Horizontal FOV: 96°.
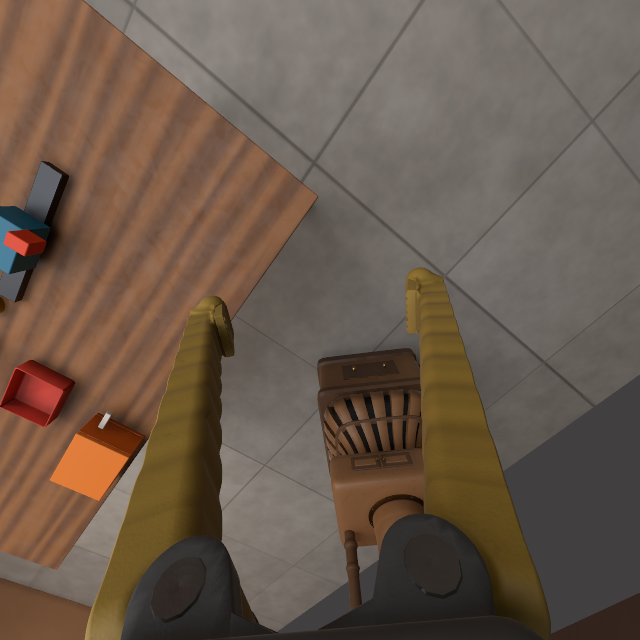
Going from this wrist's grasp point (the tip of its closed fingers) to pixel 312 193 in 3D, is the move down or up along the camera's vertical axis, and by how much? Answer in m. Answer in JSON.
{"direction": "up", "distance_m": 0.207}

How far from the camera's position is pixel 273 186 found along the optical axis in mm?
488

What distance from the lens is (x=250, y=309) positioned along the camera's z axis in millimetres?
1450

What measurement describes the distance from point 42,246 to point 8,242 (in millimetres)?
37

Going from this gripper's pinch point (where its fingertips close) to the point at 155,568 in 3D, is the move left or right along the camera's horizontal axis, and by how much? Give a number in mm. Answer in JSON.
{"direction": "left", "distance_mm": 29}

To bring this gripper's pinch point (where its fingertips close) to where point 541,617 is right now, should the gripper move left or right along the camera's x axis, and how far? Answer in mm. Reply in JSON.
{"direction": "right", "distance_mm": 39}

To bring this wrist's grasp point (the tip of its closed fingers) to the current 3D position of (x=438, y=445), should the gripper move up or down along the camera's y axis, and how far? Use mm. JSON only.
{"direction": "down", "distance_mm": 46}

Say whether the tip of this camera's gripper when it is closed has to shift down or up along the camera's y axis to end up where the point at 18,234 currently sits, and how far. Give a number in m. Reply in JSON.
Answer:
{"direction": "up", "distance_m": 0.117}

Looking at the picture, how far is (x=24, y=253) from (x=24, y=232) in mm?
36

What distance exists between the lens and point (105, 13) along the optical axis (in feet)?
3.323

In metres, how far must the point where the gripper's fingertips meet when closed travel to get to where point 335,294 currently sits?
1.196

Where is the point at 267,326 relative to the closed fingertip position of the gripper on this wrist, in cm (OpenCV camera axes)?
(-27.2, 4.6, 125.4)

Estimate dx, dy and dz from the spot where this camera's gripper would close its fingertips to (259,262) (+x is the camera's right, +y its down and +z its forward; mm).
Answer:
(-112, -97, 305)

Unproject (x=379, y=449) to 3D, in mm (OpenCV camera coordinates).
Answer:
(232, 505, 1109)

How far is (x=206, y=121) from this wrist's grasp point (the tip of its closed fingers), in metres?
0.414

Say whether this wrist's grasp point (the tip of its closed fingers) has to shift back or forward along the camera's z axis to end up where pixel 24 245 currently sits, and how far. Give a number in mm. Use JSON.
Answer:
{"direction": "forward", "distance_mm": 194}

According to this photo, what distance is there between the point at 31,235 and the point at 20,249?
29 mm

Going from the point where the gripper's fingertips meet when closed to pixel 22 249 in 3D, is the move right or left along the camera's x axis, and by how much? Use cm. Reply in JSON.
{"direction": "left", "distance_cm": 44.7}

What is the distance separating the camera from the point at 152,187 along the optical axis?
0.488m

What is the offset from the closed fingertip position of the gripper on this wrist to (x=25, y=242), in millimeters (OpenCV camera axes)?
(-439, -104, 193)
